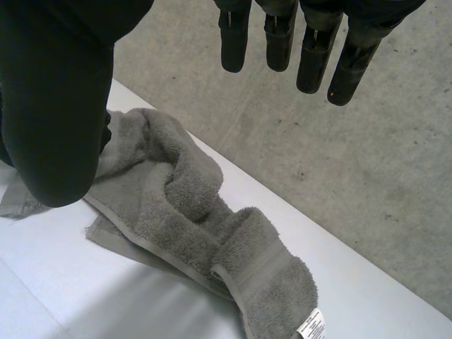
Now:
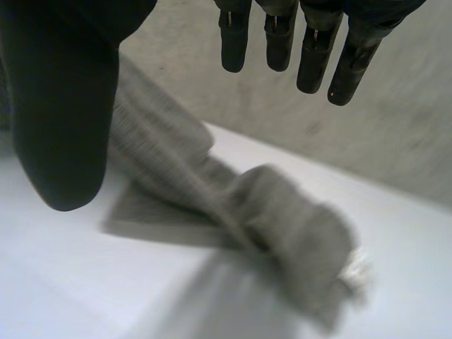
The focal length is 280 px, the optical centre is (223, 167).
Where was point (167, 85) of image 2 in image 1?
[173, 96]
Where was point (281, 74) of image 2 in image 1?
[284, 118]
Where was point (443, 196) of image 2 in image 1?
[401, 269]
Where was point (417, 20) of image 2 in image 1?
[414, 108]
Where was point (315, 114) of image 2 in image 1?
[306, 163]
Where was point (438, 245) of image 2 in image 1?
[388, 316]
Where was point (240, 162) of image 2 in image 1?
[226, 191]
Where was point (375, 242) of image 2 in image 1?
[333, 300]
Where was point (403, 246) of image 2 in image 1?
[357, 310]
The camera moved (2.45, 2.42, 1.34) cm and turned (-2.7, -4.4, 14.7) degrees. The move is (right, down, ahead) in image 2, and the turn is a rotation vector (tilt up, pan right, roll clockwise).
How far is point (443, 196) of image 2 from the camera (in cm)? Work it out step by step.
In image 1: (401, 269)
Lens distortion: small
With the camera's turn undone = (401, 269) rotated by (2.7, 4.4, -14.7) degrees = (450, 207)
Shift in y = 207 - 196 = 11 px
Pixels from centre = 207 - 167 = 40 px
Depth = (focal length * move down - pixels from centre * move ahead) / shift = (280 * 2.42 - 40 * 1.34) / 11 = (677.6 - 53.6) / 11 = 624 / 11 = 56.7 cm
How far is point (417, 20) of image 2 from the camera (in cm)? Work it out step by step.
In image 1: (414, 108)
Lens distortion: small
With the camera's turn undone = (414, 108) rotated by (2.7, 4.4, -14.7) degrees = (425, 37)
Shift in y = 37 - 20 = 17 px
Pixels from centre = 37 - 167 = -130 px
Depth = (focal length * move down - pixels from centre * move ahead) / shift = (280 * 2.42 - (-130) * 1.34) / 17 = (677.6 - (-174.2)) / 17 = 851.8 / 17 = 50.1 cm
